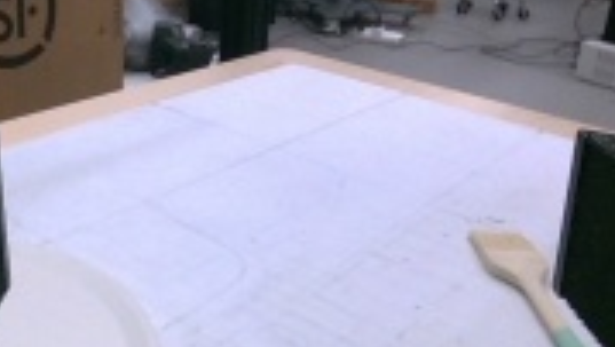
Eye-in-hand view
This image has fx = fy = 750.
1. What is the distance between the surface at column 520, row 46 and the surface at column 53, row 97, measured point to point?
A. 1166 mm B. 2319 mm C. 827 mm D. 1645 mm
B. 2319 mm
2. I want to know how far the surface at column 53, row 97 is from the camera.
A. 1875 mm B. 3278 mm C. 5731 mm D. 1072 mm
A. 1875 mm
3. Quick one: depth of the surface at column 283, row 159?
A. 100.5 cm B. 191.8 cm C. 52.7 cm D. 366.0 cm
C. 52.7 cm
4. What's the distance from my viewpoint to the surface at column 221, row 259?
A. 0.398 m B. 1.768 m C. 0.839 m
A. 0.398 m
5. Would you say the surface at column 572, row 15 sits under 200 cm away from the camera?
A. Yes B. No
B. No
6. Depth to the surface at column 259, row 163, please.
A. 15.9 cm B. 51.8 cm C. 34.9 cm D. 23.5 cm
B. 51.8 cm
